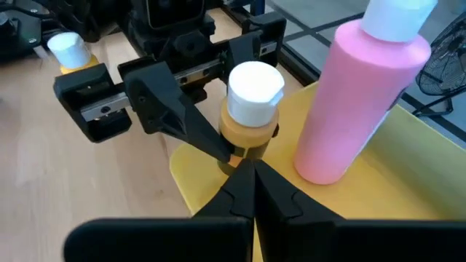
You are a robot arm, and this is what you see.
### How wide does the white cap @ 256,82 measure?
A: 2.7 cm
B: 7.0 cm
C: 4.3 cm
A

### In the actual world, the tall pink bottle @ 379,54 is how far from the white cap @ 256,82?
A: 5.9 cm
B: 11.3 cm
A

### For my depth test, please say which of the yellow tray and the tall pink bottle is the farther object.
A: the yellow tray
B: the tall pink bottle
A

